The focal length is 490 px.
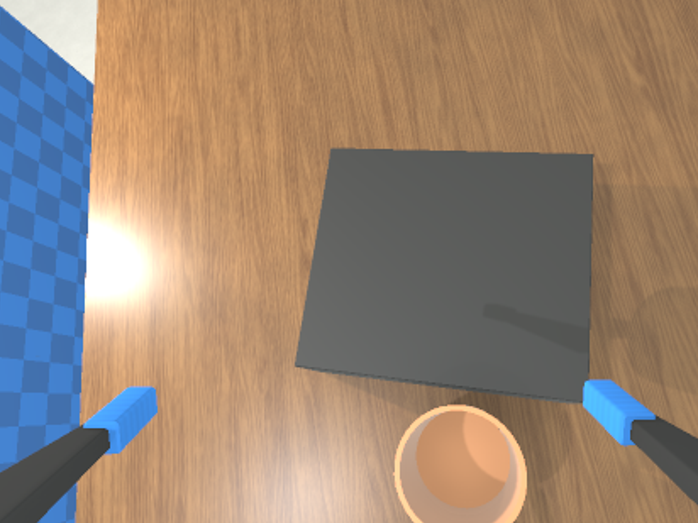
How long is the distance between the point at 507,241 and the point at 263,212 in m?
0.221

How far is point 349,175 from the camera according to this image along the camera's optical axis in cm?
36.3

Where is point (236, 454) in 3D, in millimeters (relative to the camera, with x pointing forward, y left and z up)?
(388, 88, -151)

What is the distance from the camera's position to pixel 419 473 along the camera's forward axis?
0.347 m

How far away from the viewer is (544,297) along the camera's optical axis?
30.5cm

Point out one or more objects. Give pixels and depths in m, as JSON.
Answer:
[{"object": "mug", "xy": [463, 479], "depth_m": 0.339}, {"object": "box", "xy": [454, 271], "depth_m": 0.324}]

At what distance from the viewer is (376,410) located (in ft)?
1.216

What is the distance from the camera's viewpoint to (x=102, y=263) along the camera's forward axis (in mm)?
469

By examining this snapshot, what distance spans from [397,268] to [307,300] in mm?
67

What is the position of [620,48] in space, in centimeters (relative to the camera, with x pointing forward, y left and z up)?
(40.4, -23.0, 18.1)

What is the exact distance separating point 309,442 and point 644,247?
29.3 cm

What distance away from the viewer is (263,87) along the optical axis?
482 millimetres

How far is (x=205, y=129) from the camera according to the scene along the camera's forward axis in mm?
484

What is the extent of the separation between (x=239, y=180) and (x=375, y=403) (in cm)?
23.6

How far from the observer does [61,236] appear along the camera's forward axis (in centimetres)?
70.1
